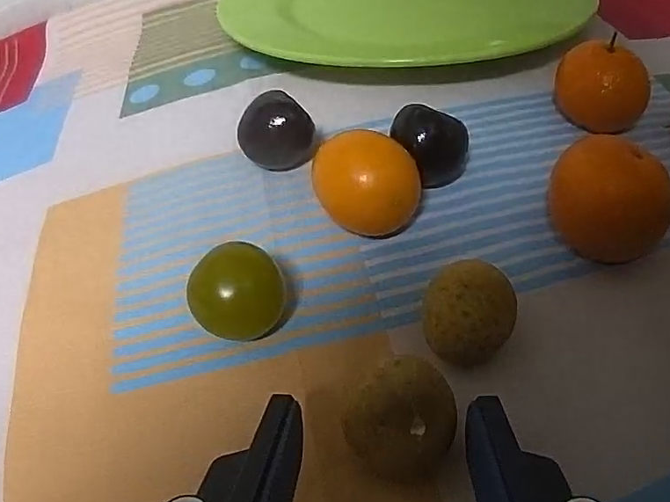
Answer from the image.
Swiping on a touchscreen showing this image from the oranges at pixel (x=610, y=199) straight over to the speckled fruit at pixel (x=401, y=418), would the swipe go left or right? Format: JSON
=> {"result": "left"}
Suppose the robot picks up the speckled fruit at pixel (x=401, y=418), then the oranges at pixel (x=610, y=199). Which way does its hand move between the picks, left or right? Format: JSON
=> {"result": "right"}
